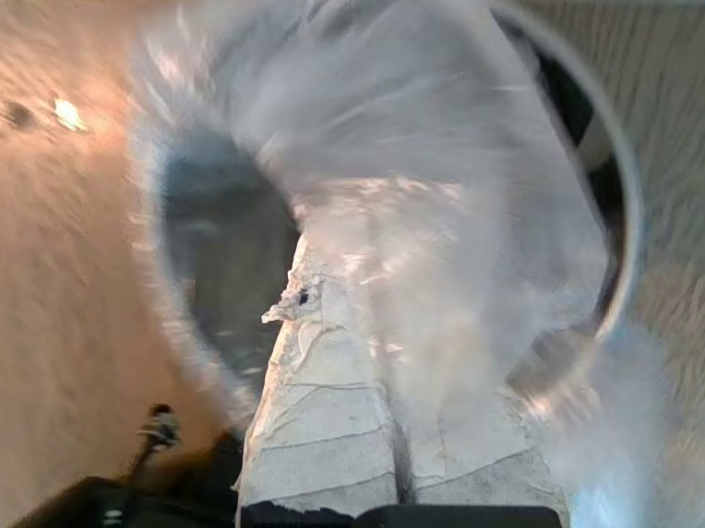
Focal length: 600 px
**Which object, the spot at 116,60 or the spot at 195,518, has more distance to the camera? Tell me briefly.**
The spot at 116,60 sits farther back.

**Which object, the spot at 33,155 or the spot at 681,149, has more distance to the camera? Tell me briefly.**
The spot at 33,155 sits farther back.

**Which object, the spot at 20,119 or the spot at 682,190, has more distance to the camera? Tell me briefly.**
The spot at 20,119 sits farther back.

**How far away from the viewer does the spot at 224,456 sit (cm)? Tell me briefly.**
I'd say 55 centimeters.

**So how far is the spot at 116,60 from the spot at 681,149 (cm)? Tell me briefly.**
About 50 centimeters apart.

